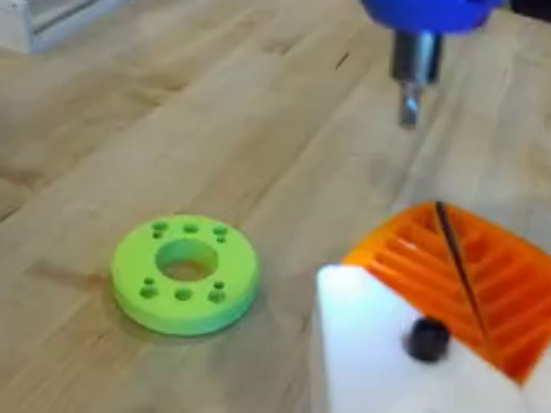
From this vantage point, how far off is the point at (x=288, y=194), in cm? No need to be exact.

About 47 centimeters.

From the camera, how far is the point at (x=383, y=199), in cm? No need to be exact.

Roughly 48 centimeters from the viewpoint.

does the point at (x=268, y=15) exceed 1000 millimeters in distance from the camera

no

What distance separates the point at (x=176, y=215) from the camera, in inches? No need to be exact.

The point at (x=176, y=215) sits about 17 inches away.

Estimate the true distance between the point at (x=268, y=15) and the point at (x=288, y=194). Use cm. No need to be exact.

My estimate is 36 centimeters.

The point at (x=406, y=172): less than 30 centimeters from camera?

no

